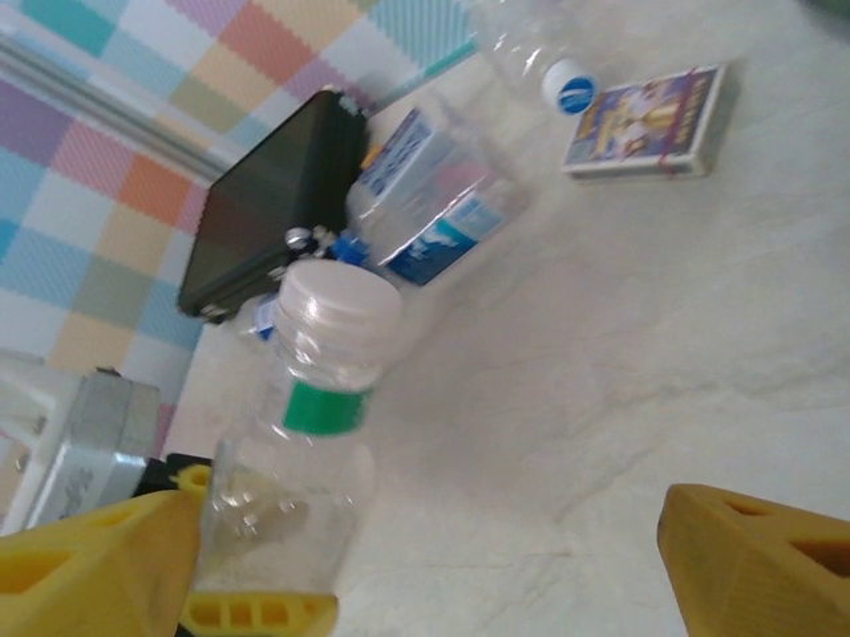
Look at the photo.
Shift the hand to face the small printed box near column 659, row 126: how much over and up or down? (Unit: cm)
right by 13.4 / up by 4.1

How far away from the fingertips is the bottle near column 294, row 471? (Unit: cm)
9.6

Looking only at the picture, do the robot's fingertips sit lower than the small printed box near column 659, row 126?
yes

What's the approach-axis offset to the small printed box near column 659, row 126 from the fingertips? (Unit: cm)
24.6

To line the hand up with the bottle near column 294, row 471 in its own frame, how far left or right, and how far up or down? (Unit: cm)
left by 4.4 / down by 5.2

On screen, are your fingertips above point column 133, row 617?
yes

